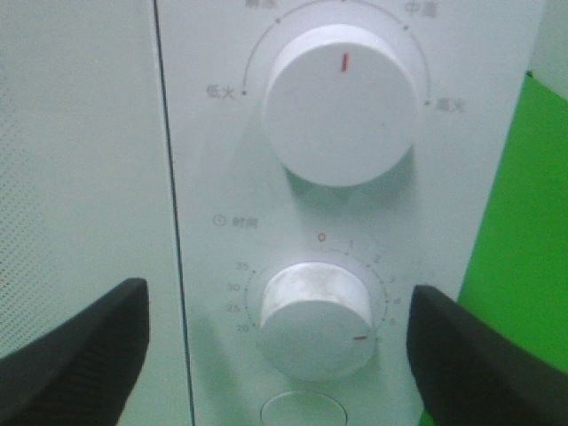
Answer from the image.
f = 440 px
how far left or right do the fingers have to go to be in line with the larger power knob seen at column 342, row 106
Right by 1.3 cm.

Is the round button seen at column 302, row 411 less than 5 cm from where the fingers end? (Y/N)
N.

